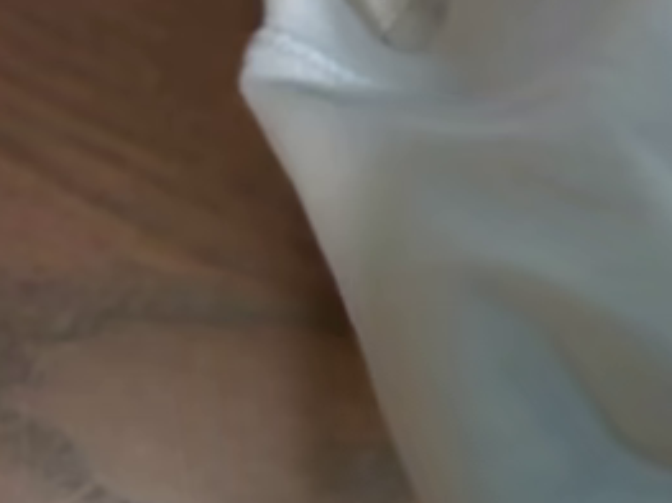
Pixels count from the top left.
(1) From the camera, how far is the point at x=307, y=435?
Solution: 19.1 centimeters
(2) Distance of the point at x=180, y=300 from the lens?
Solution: 19.4 centimeters
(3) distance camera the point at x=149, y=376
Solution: 19.2 centimeters
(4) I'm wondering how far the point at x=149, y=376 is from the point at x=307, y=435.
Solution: 3.7 centimeters
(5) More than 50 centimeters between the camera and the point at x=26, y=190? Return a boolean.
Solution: false
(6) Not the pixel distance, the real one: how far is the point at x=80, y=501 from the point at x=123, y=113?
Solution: 8.5 centimeters
